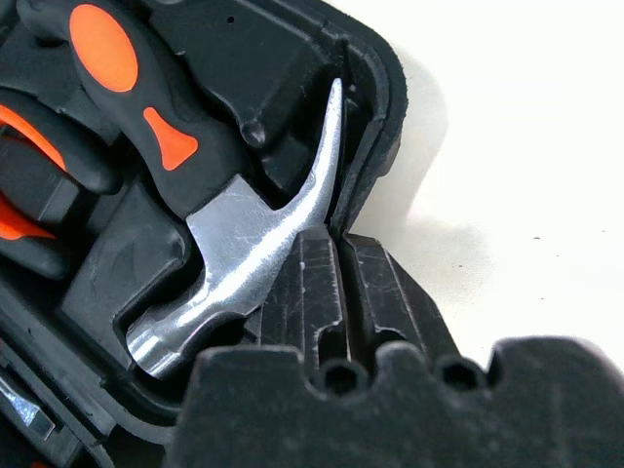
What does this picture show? A black gripper is at the edge of a black molded case holding a claw hammer and other orange-and-black tools, next to a white surface.
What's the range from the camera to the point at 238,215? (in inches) Its depth is about 4.2 inches.
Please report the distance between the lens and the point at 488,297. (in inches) Roughly 4.3 inches.
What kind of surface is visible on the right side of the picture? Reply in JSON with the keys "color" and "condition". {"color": "white", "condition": "mostly bare, with a few small dark specks"}
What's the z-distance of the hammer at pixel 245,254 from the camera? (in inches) It's about 4.1 inches away.
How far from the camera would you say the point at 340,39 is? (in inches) Roughly 4.3 inches from the viewpoint.
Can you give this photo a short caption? Claw hammer in a black tool case
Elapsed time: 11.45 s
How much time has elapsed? 11.45 s
